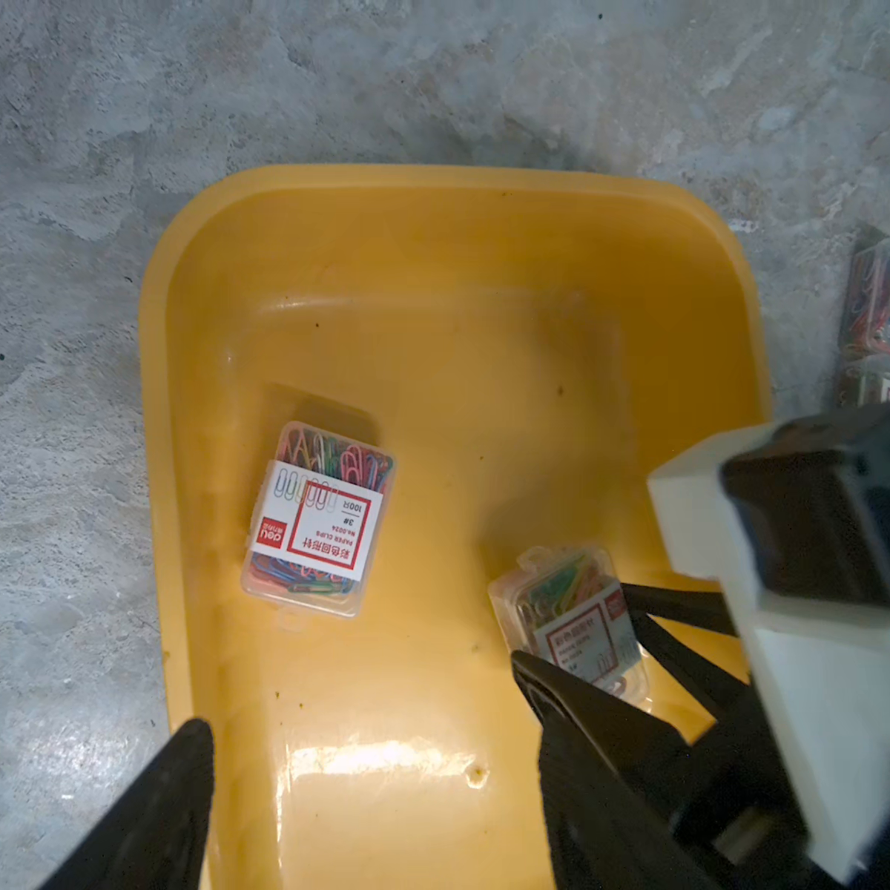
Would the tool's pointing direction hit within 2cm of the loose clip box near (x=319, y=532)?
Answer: No
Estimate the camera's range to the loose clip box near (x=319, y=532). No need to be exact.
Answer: 21cm
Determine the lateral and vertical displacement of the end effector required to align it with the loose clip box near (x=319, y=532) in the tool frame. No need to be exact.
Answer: Left by 2cm / down by 3cm
